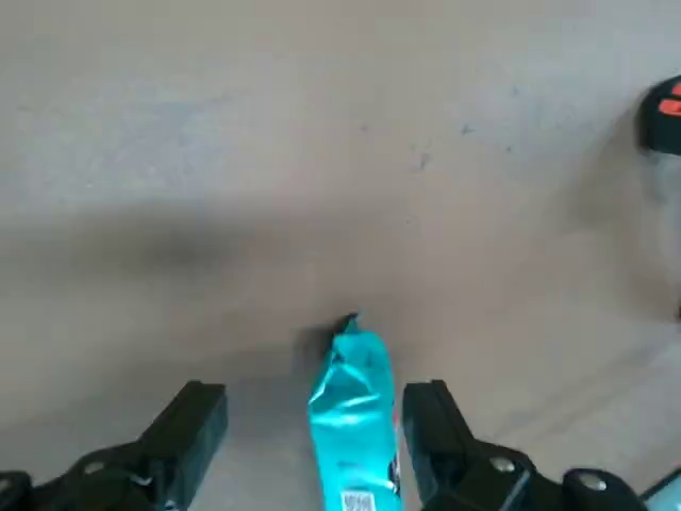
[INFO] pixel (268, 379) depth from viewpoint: 208 mm
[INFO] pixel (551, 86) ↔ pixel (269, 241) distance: 194 mm
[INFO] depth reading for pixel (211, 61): 178 mm
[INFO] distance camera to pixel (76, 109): 163 mm
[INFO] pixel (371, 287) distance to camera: 222 mm
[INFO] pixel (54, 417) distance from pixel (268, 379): 92 mm
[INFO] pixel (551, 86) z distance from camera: 248 mm
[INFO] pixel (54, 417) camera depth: 175 mm
